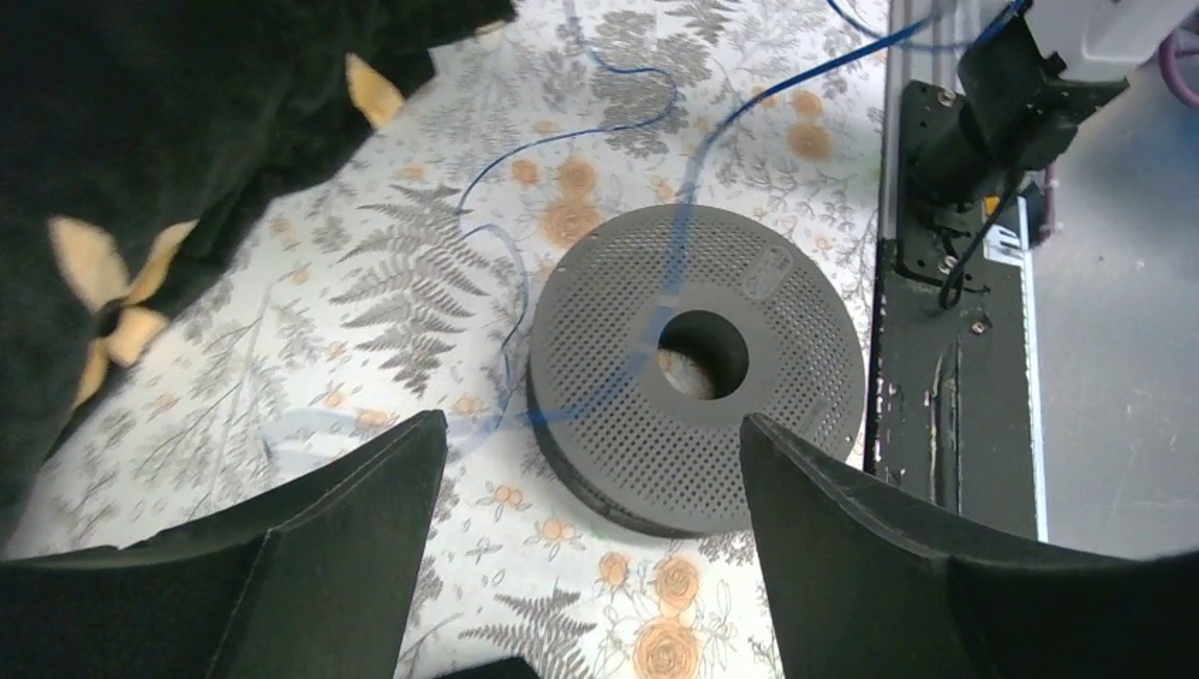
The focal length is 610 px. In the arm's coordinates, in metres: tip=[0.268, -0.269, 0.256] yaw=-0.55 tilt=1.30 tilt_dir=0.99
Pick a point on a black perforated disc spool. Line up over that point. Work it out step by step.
Black perforated disc spool: pixel (638, 442)
Going straight down, the gripper lands at: (545, 541)
Error right in the image ~ 0.045 m
Error up in the image ~ 0.044 m
Image right, in the arm's axes = (cos(yaw), sin(yaw)) = (cos(-0.55), sin(-0.55)) = (0.853, -0.523)
Image up, in the arm's axes = (-sin(yaw), cos(yaw)) = (0.523, 0.853)
Move = error right * image right + error up * image up = 0.045 * (0.853, -0.523) + 0.044 * (0.523, 0.853) = (0.061, 0.014) m
Goal = tip + move = (0.268, -0.269) + (0.061, 0.014) = (0.329, -0.255) m
Distance to move = sqrt(0.061**2 + 0.014**2) = 0.063 m
Lined up to begin with (within 0.02 m)? 0.063 >= 0.02, so no
